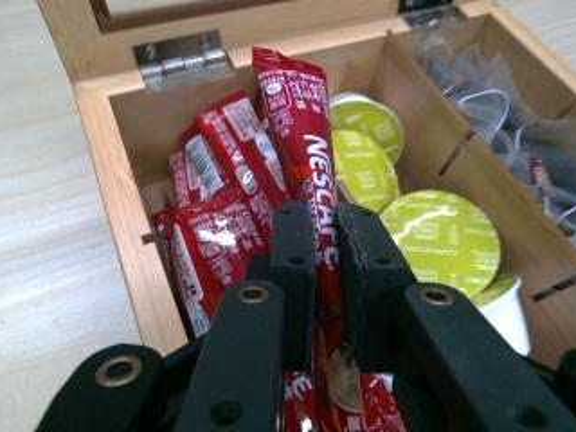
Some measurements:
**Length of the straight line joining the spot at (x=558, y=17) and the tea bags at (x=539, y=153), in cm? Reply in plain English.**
The real-world distance between the spot at (x=558, y=17) and the tea bags at (x=539, y=153) is approximately 25.6 cm.

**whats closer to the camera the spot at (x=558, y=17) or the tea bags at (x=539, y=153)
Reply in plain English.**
The spot at (x=558, y=17) and the tea bags at (x=539, y=153) differ in depth, and the closer of them is the tea bags at (x=539, y=153).

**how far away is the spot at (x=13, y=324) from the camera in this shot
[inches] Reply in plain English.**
Along the camera's viewing axis, the spot at (x=13, y=324) is 7.0 in out.

